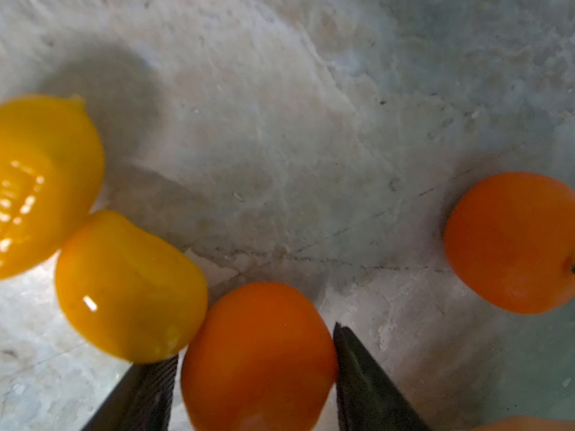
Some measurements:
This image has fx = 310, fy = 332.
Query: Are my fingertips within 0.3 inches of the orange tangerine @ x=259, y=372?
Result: no
